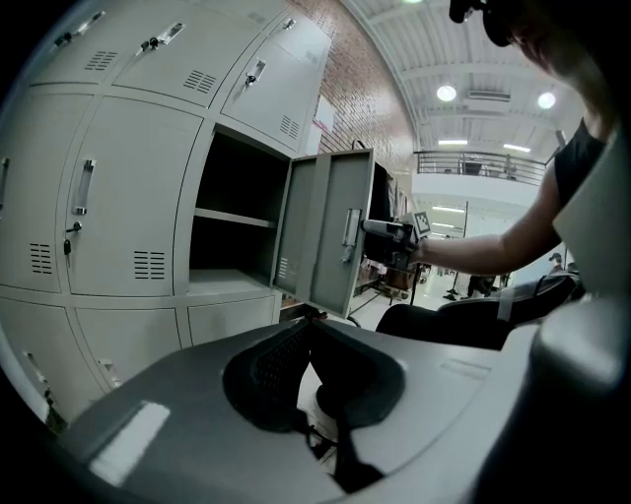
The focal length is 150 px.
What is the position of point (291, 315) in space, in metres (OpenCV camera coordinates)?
(-0.205, 0.533, 1.158)

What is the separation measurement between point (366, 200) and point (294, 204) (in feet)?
0.683

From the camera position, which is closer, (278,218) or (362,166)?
(362,166)

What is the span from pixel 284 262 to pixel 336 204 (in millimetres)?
221

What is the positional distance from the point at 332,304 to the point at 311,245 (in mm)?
156

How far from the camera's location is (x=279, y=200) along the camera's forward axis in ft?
1.546

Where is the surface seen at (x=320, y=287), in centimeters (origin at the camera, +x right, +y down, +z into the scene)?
(1.2, 9.3, 36.6)

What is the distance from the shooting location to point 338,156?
1.118ft

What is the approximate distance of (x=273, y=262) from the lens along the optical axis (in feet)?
1.471

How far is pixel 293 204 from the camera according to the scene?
420 millimetres

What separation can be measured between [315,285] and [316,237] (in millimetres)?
123

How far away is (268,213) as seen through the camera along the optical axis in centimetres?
50.7

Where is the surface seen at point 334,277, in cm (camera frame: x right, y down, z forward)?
(4.4, 6.2, 34.6)

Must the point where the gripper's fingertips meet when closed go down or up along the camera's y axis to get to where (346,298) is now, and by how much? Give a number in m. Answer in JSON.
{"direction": "down", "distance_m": 0.056}

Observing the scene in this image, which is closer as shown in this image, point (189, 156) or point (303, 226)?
point (189, 156)

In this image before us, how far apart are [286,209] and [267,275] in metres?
0.238

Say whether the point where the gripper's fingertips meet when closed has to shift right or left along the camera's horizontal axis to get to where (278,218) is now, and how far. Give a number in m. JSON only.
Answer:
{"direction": "left", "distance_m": 0.131}

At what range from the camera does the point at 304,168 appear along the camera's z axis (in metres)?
0.397

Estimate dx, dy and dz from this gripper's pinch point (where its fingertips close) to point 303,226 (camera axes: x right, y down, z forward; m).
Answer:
(-0.043, -0.118, 0.285)

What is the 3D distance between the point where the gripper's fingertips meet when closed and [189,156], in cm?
38.0

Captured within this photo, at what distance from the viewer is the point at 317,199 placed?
1.205 ft

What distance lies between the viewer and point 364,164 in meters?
0.309

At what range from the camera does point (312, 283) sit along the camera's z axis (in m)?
0.376

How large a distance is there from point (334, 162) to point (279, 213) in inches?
8.98
